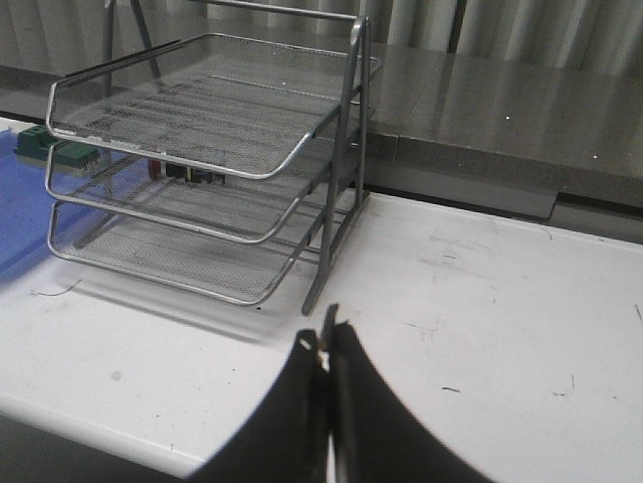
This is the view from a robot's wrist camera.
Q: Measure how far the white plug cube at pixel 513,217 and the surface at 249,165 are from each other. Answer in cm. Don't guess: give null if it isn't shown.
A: null
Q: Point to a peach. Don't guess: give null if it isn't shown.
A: null
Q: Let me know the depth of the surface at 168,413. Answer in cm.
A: 39.6 cm
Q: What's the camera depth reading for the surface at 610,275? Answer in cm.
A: 61.2 cm
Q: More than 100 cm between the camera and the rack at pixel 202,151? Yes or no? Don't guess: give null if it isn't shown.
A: No
